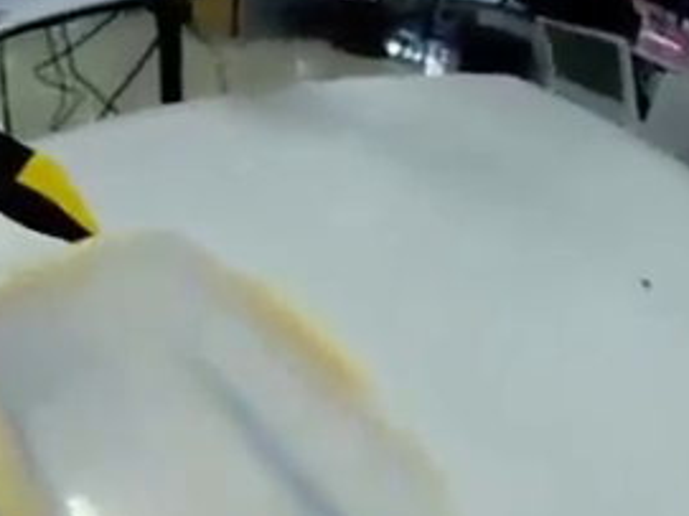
which nearer pixel (270, 217) or pixel (288, 57): pixel (270, 217)
foreground pick, pixel (311, 255) vs pixel (425, 397): pixel (425, 397)
distance from camera to pixel (596, 319): 34.9 centimeters
depth of pixel (148, 217): 36.7 centimeters
pixel (647, 278) depth: 42.1 centimeters
pixel (425, 397) distance from pixel (148, 217): 23.0 centimeters
real distance pixel (596, 319) to pixel (311, 255): 20.1 centimeters
